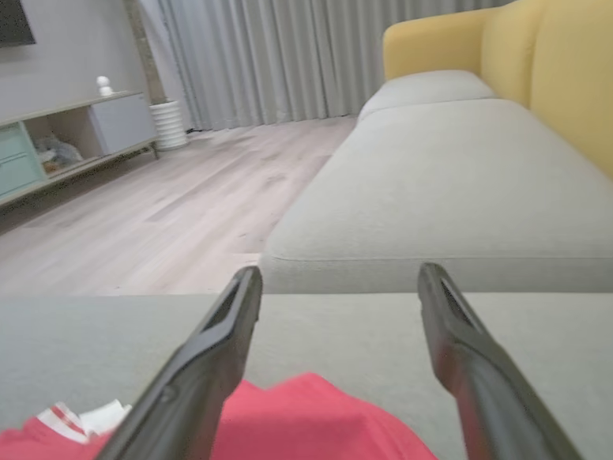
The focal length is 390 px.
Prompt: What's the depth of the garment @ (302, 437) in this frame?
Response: 0.6 feet.

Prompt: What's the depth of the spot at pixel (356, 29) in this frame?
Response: 10.5 feet.

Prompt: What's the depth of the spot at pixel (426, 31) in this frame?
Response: 7.7 feet.

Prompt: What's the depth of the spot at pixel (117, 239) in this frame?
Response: 5.5 feet.

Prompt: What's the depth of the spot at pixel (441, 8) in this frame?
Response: 9.8 feet.

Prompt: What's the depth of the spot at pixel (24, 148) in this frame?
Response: 6.8 feet.

